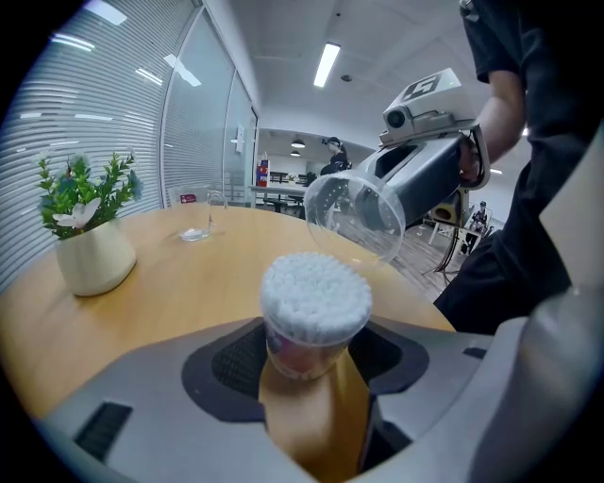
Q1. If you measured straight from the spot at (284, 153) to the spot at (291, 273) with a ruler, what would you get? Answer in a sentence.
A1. Taking depth into account, the spot at (284, 153) and the spot at (291, 273) are 4.18 m apart.

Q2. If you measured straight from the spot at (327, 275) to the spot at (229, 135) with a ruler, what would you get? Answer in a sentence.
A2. Taking depth into account, the spot at (327, 275) and the spot at (229, 135) are 2.42 m apart.

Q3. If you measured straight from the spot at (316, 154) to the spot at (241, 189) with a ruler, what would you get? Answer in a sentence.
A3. Taking depth into account, the spot at (316, 154) and the spot at (241, 189) are 2.32 m apart.

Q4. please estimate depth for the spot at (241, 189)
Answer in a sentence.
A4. The camera's distance to the spot at (241, 189) comes out to 2.46 m.

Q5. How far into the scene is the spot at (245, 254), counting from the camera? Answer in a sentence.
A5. The distance between the lens and the spot at (245, 254) is 0.22 m.

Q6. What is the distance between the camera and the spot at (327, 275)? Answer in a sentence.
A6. From the viewpoint of this photo, the spot at (327, 275) is 0.07 m away.

